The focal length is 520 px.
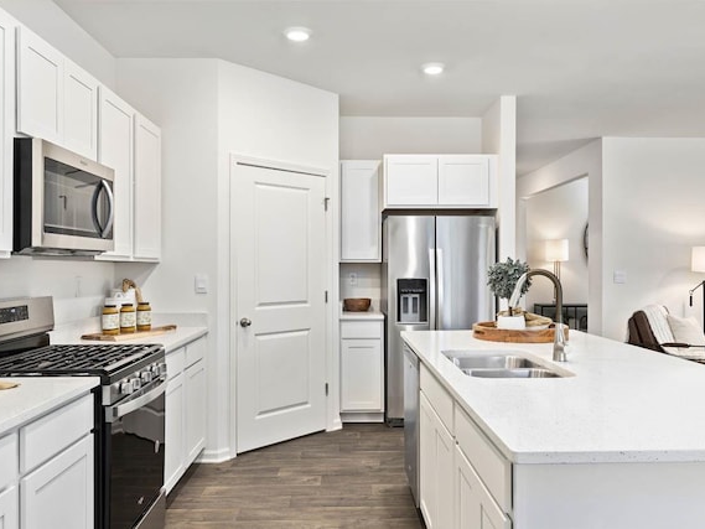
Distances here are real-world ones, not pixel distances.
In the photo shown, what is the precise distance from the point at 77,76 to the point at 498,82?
2.91 m

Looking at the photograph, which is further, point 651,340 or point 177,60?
point 651,340

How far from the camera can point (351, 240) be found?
179 inches

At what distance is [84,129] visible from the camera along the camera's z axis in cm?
248

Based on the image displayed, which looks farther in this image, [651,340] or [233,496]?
[651,340]

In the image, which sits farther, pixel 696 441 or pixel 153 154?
pixel 153 154

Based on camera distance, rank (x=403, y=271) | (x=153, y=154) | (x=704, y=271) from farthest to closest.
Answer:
(x=704, y=271) > (x=403, y=271) > (x=153, y=154)

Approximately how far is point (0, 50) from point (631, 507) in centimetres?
235

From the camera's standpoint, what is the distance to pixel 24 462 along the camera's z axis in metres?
1.48

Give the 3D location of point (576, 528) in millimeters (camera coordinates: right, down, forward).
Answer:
(493, 579, 1136)

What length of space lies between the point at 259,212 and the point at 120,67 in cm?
134

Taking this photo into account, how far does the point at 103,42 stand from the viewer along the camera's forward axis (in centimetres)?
332

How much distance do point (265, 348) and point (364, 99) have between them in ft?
7.30

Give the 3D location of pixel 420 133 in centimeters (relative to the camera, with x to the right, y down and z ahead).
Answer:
(65, -125, 495)

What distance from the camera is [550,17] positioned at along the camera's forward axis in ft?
9.61

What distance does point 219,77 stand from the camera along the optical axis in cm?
355

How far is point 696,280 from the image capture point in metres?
5.53

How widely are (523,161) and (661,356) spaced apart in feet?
17.2

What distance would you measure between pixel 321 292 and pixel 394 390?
1019mm

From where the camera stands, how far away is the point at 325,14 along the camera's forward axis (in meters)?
2.90

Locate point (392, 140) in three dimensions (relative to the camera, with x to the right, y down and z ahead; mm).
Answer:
(378, -1177, 4944)

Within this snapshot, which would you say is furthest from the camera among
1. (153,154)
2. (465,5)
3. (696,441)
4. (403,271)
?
(403,271)

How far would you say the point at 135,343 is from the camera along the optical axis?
2.73 m
